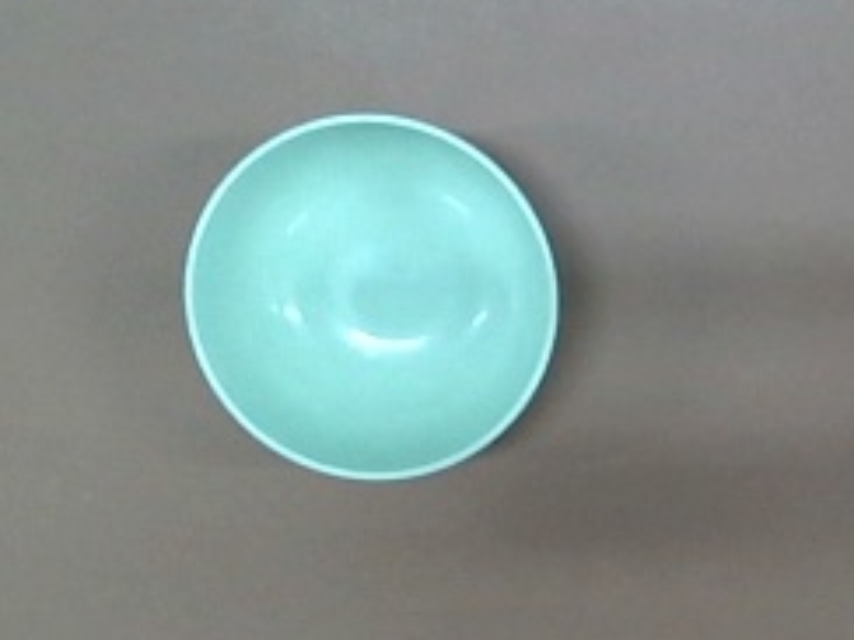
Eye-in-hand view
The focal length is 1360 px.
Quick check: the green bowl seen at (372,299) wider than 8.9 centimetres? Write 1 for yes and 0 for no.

1

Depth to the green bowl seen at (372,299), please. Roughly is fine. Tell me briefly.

Estimated at 53 centimetres.

